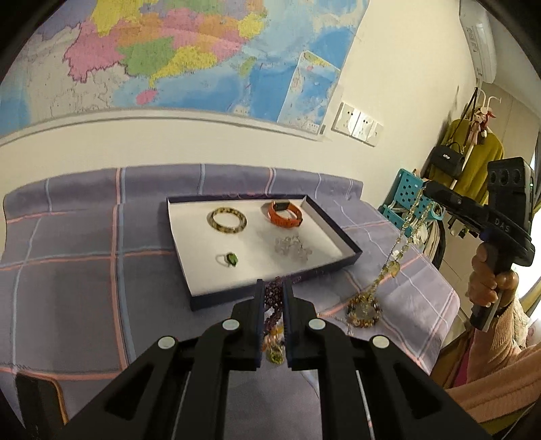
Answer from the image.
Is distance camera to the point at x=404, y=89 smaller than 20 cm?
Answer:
No.
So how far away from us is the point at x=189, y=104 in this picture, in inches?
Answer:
11.9
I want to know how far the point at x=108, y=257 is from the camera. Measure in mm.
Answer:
207
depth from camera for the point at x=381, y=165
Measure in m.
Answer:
0.745
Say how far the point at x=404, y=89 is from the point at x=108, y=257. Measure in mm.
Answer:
951
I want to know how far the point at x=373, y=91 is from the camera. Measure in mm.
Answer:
465
